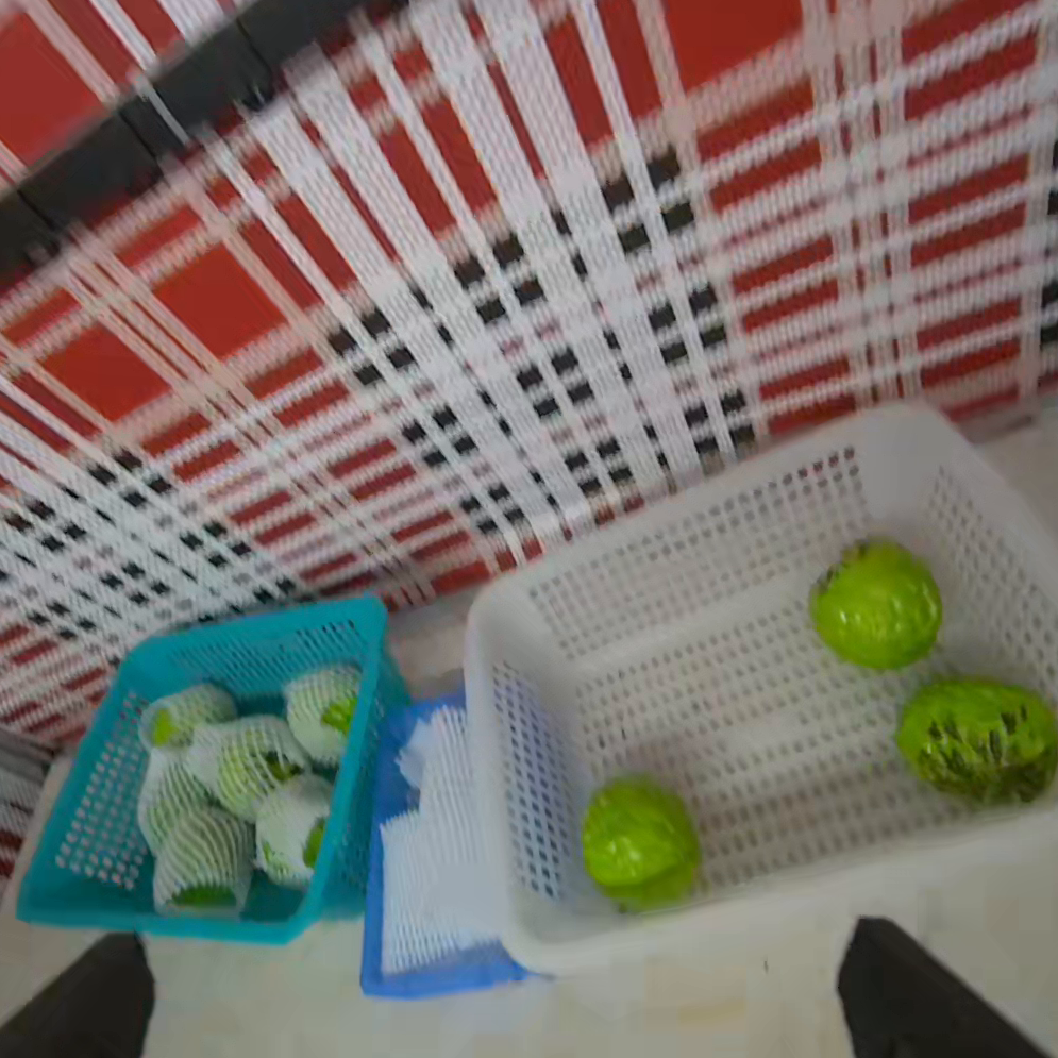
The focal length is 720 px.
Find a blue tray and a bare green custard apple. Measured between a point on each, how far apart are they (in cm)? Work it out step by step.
Blue tray: pixel (485, 966), depth ~ 44.9 cm
Bare green custard apple: pixel (980, 735), depth ~ 37.1 cm
Difference across the image ~ 29.8 cm
Depth difference = 44.9 - 37.1 = 7.8 cm
Distance = sqrt(difference across the image**2 + depth difference**2) = sqrt(29.8**2 + 7.8**2) = 30.8 cm
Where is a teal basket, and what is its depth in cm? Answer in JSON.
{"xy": [87, 882], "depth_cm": 67.7}
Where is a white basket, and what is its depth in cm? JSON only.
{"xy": [648, 655], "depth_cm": 57.1}
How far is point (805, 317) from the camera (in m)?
0.541
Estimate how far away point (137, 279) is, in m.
0.491
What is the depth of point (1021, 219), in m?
0.485
